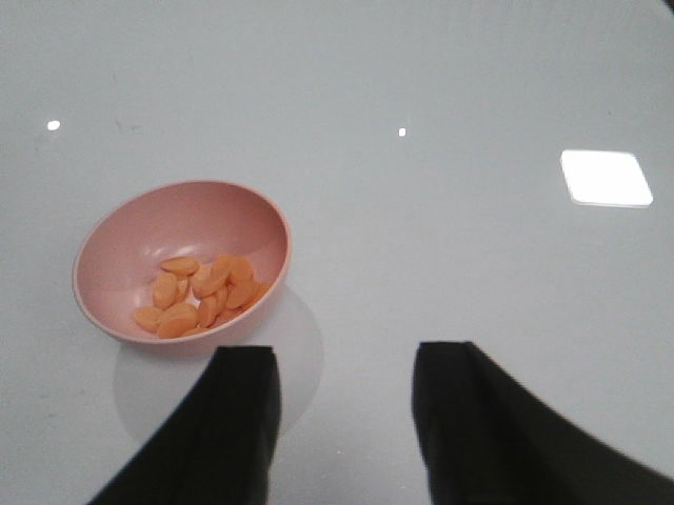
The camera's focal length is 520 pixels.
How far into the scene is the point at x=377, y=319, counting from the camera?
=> About 0.361 m
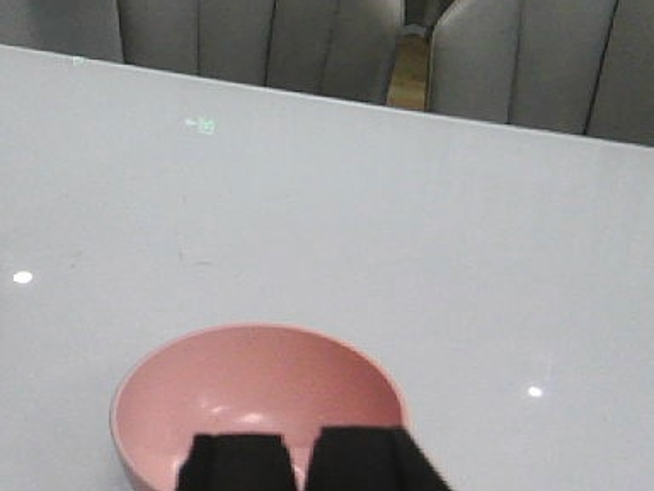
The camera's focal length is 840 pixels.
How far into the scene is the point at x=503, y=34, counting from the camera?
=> About 1.254 m
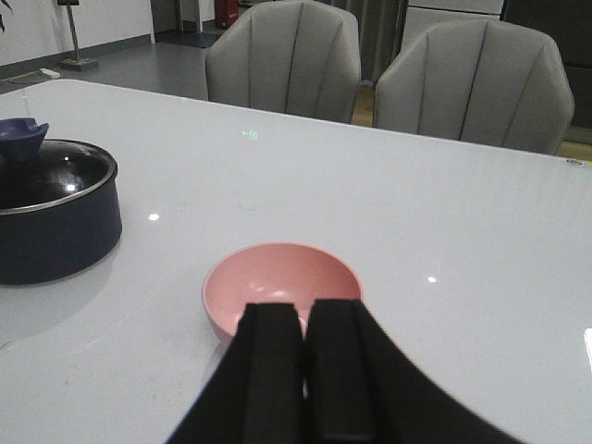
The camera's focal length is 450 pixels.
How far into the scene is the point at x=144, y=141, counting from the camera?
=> About 0.796 m
